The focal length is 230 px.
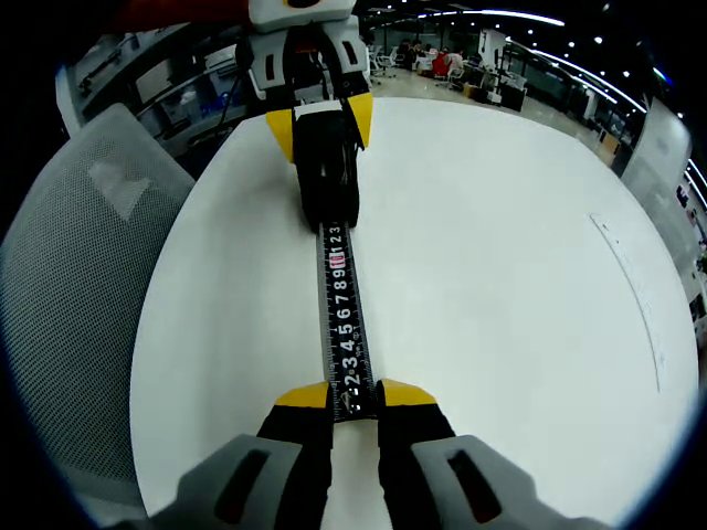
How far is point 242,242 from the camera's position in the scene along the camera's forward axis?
0.19m

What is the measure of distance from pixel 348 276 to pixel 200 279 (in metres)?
0.13

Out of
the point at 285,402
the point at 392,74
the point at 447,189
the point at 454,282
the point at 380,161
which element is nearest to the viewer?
the point at 285,402

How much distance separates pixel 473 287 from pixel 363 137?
0.14m

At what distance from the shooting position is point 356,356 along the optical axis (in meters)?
0.12

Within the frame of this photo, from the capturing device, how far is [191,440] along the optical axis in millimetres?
99

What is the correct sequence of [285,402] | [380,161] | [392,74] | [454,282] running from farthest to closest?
1. [392,74]
2. [380,161]
3. [454,282]
4. [285,402]

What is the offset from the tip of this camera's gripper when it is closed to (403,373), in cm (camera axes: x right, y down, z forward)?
(2.4, -0.1, 0.4)

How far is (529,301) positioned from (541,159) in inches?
13.78

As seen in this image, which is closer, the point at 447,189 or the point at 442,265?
the point at 442,265

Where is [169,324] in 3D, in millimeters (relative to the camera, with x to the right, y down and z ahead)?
(-160, 44, 148)

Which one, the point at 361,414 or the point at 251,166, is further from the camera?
the point at 251,166

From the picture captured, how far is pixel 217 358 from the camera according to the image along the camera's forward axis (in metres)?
0.14

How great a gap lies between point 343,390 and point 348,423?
0.03 meters

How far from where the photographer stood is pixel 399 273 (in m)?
0.17

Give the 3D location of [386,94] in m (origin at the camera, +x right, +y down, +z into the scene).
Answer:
(0.458, -2.793, 2.843)

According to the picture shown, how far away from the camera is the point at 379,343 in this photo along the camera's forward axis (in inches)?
5.54

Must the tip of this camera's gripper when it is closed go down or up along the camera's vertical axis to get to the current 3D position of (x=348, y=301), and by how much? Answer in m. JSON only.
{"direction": "up", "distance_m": 0.044}

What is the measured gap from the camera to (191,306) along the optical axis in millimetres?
158

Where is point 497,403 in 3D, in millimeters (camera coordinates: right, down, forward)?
(90, 83, 112)

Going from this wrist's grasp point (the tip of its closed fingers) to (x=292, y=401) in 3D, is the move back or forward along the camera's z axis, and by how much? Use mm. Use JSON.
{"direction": "back", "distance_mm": 42}

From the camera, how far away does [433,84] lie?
3.47 m

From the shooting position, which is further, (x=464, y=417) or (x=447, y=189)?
(x=447, y=189)

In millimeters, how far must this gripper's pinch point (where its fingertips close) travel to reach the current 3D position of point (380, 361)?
16

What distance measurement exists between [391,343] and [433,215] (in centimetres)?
12.5

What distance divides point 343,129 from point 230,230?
14.2cm

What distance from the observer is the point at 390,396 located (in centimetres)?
8.9
